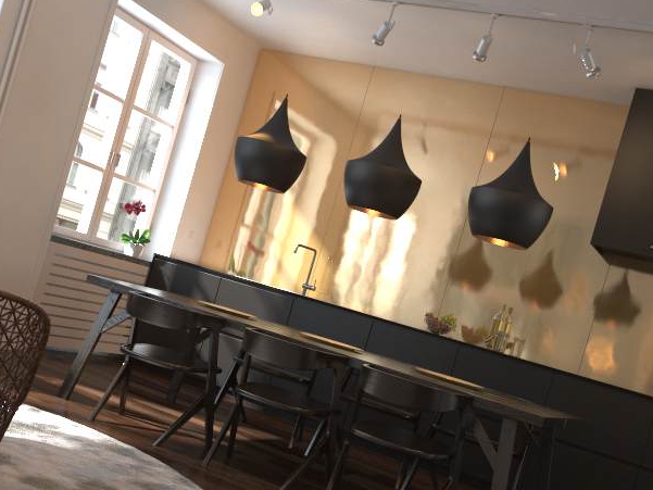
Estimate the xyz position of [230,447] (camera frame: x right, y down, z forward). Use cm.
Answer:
(-48, 101, 473)

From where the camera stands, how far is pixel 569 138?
277 inches

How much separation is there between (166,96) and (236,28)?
157ft

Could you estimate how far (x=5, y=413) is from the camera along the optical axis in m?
2.16

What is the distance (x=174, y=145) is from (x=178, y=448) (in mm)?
3690

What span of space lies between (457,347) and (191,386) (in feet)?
6.76

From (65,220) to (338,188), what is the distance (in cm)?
4457

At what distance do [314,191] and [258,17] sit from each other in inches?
55.9

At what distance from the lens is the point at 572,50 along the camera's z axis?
608 cm

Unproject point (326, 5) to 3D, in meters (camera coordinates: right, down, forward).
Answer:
(-0.01, -1.59, 6.53)

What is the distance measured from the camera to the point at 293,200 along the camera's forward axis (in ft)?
25.6

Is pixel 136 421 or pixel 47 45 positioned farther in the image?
pixel 47 45

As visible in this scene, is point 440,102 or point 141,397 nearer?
point 141,397

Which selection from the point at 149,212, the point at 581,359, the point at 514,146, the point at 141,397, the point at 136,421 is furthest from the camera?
the point at 149,212

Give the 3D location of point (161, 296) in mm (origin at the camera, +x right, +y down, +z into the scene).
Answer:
(-864, 267, 4974)

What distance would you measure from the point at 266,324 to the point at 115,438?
120 centimetres

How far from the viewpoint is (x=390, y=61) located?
746cm

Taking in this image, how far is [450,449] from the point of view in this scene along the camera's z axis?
14.1ft

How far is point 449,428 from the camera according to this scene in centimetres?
533

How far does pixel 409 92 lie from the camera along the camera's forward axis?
758 centimetres

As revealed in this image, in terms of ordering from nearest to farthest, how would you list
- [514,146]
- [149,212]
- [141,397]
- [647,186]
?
[141,397], [647,186], [514,146], [149,212]

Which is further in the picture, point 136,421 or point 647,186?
point 647,186

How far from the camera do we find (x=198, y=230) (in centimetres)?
796
